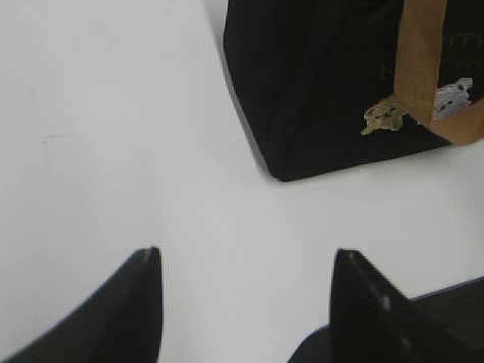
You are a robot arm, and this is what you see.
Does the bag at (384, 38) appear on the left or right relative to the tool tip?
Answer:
Right
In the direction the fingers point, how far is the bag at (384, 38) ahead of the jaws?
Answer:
0.183 metres
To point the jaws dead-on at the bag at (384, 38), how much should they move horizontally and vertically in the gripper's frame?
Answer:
Right 0.076 metres, up 0.034 metres
